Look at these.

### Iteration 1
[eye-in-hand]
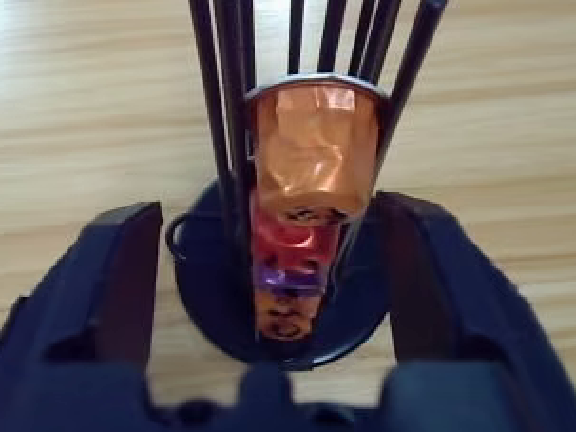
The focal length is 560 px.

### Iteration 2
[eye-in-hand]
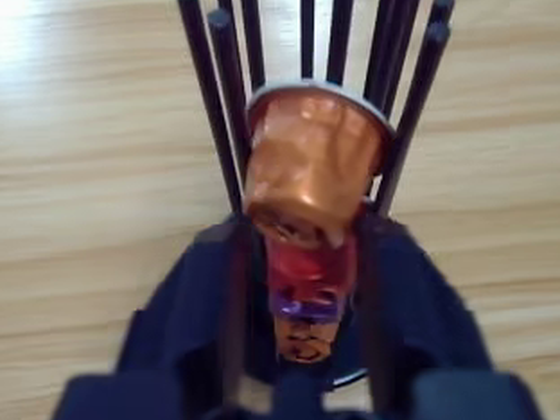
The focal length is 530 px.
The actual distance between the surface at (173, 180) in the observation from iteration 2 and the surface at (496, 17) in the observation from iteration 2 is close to 0.233 m.
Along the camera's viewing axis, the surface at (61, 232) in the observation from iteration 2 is 0.288 m out.
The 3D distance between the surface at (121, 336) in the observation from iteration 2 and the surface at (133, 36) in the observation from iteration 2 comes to 0.191 m.
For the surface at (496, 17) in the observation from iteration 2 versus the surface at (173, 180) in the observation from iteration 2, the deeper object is the surface at (496, 17) in the observation from iteration 2.
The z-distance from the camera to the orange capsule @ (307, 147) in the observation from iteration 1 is 0.106 m.
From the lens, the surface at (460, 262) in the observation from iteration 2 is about 0.279 m away.
